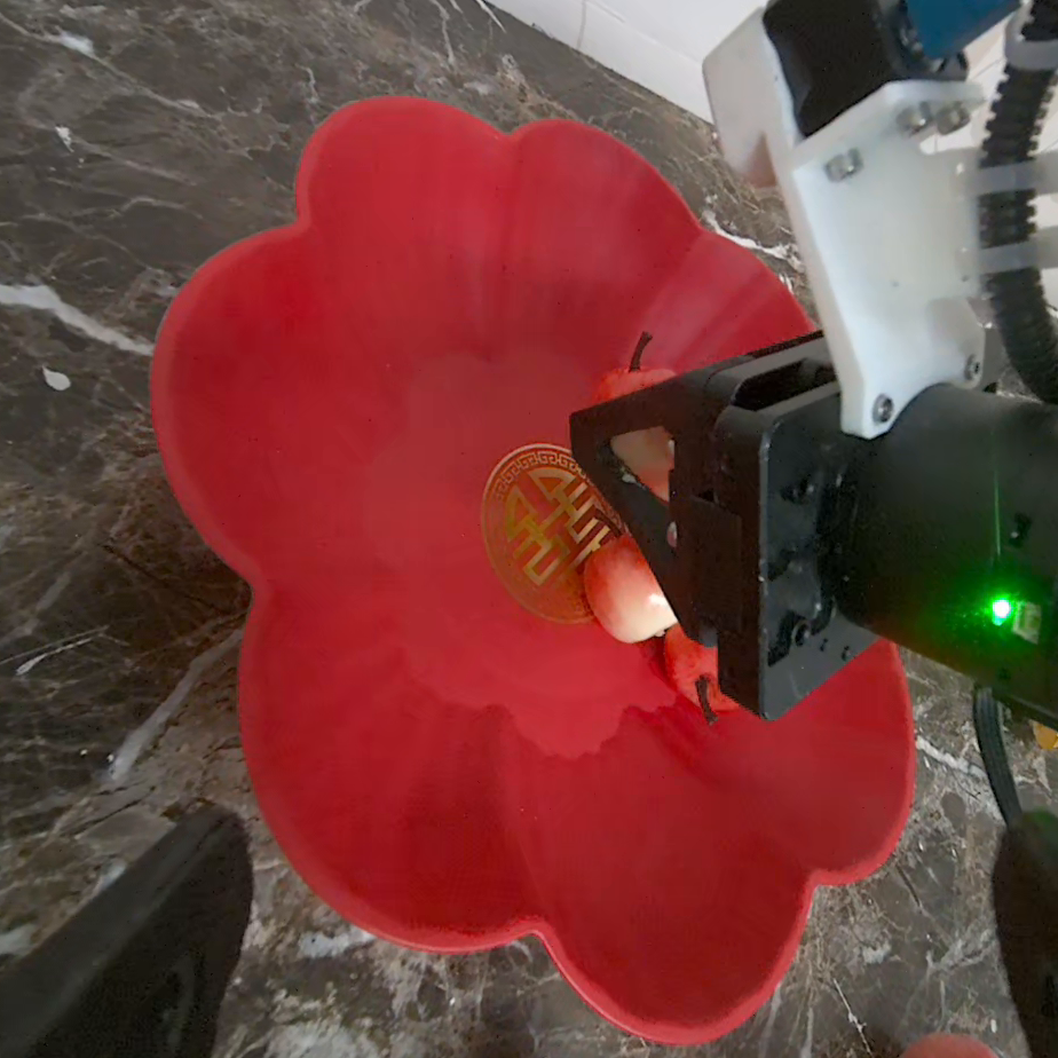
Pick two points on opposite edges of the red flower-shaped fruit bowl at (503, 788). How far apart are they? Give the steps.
Physical size ≈ 23.5 cm
Edge pixels: (406, 98), (661, 1040)
Size in the image = √((661 − 406)² + (1040 − 98)²) = 976 px
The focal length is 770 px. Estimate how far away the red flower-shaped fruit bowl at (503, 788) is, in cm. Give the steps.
Depth = focal length × physical size ÷ size in the image = 770 × 23.5 ÷ 976 = 18.5 cm
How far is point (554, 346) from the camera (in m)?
0.292
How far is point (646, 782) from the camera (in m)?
0.233
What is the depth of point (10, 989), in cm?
6.7
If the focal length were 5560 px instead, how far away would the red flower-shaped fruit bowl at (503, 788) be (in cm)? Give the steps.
Depth = focal length × physical size ÷ size in the image = 5560 × 23.5 ÷ 976 = 133.9 cm
